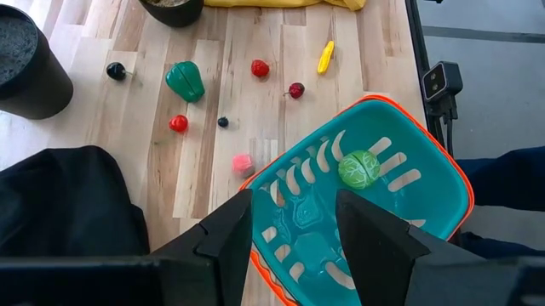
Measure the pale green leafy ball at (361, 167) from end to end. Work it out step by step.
Physical size ≈ 5.2 cm
Endpoints: (341, 178), (378, 160)
Size in pixels = sqrt((378 - 341)^2 + (178 - 160)^2) = 41 px
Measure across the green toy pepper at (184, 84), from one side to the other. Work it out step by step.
Physical size ≈ 4.2 cm
Endpoints: (176, 92), (198, 71)
Size in pixels = sqrt((198 - 176)^2 + (92 - 71)^2) = 30 px
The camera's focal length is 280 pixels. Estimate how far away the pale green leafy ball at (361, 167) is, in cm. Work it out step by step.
Distance = focal length * physical size / size in pixels = 280 * 5.2 / 41 = 35.5 cm
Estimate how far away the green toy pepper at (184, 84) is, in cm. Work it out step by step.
Distance = focal length * physical size / size in pixels = 280 * 4.2 / 30 = 39.2 cm
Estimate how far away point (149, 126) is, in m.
0.387
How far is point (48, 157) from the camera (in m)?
0.333
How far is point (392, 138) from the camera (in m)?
0.345
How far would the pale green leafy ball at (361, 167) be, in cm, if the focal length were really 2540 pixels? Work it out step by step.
Distance = focal length * physical size / size in pixels = 2540 * 5.2 / 41 = 322.1 cm
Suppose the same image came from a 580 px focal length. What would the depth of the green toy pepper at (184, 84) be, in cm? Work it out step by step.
Distance = focal length * physical size / size in pixels = 580 * 4.2 / 30 = 81.2 cm
